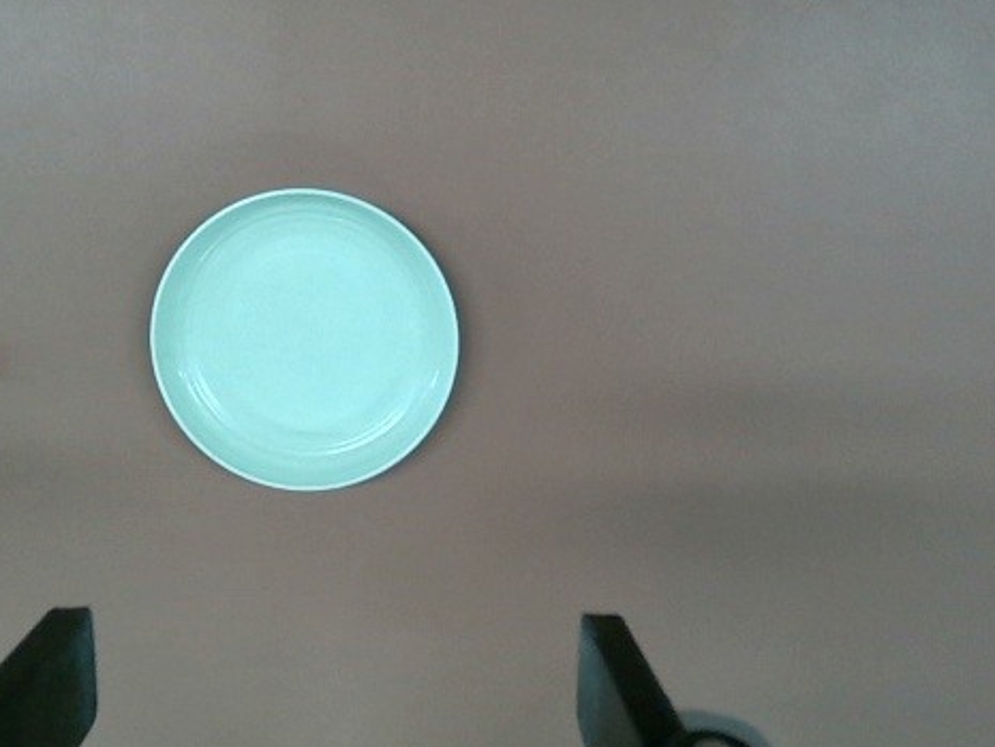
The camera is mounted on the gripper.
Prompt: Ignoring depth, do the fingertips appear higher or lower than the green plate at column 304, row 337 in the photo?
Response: Lower

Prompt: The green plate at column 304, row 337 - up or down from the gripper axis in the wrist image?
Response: Up

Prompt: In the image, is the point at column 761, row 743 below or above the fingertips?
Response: Below

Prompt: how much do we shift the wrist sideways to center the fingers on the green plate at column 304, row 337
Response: 48 millimetres left

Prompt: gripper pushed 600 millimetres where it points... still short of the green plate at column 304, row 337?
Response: No

